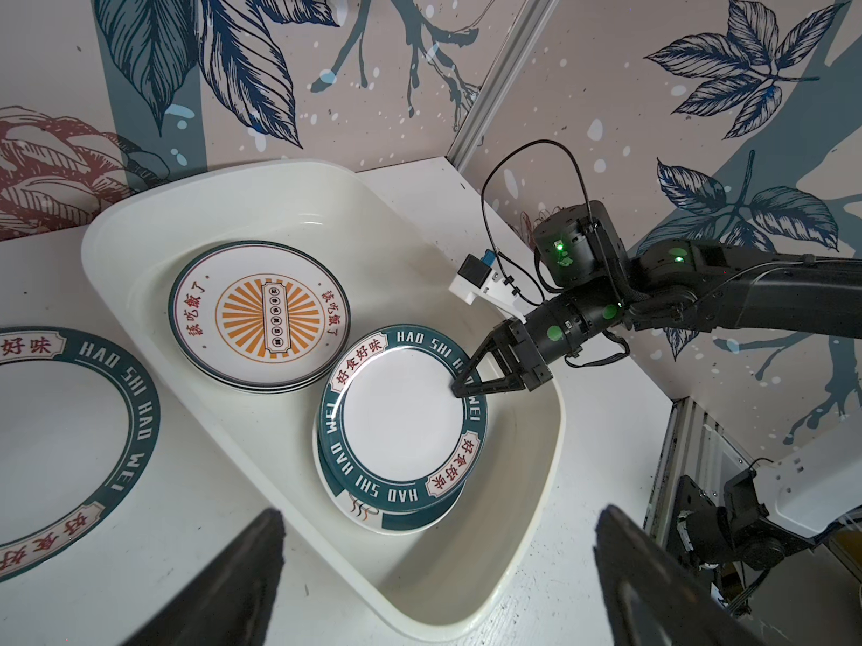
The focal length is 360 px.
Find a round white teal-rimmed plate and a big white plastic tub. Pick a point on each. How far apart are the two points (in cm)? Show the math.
Round white teal-rimmed plate: at (40, 402), depth ≈ 29.3 cm
Big white plastic tub: at (432, 580), depth ≈ 35.0 cm
Offset across the image ≈ 35.9 cm
Depth offset = 35.0 − 29.3 = 5.7 cm
Distance = √(offset across the image² + depth offset²) = √(35.9² + 5.7²) = 36.3 cm
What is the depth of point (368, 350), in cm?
40.6
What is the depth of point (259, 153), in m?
0.51
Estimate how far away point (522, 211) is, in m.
0.85
